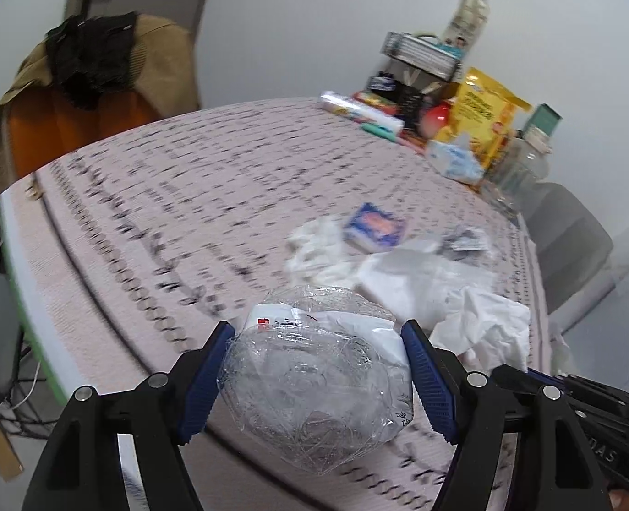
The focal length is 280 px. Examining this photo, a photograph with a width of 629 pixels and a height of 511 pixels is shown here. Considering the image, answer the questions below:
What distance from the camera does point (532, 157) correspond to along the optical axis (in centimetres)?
46.1

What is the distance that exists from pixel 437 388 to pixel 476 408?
0.058 ft

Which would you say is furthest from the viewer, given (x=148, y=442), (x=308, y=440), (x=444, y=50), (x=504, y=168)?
(x=444, y=50)

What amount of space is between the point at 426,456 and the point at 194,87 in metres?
0.767

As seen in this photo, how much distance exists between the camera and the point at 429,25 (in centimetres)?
76.3

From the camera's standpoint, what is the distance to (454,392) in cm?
7.0

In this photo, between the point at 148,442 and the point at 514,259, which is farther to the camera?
the point at 514,259

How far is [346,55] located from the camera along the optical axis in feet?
3.357

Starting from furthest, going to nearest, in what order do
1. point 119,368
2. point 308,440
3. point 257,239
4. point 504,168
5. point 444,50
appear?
point 444,50, point 504,168, point 257,239, point 119,368, point 308,440

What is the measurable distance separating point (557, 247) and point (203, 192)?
39.93 inches

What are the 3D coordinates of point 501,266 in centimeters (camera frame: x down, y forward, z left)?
(1.8, 38.4, -30.2)

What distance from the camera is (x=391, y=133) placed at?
590mm

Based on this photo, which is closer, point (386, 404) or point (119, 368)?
point (386, 404)

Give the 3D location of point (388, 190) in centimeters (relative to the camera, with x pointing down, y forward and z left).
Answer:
(-9.9, 41.2, -11.3)

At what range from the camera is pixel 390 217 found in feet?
1.031

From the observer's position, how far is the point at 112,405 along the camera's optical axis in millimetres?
61

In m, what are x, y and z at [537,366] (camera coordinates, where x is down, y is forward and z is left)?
(0.142, 0.254, -0.283)

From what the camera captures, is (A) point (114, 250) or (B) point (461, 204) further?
(B) point (461, 204)

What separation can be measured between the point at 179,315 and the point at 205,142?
0.263 meters

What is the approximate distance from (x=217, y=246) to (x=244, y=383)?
0.528 feet

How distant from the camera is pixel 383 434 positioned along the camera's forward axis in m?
0.087

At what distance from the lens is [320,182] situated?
35.7 cm

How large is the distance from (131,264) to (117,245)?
2.7cm
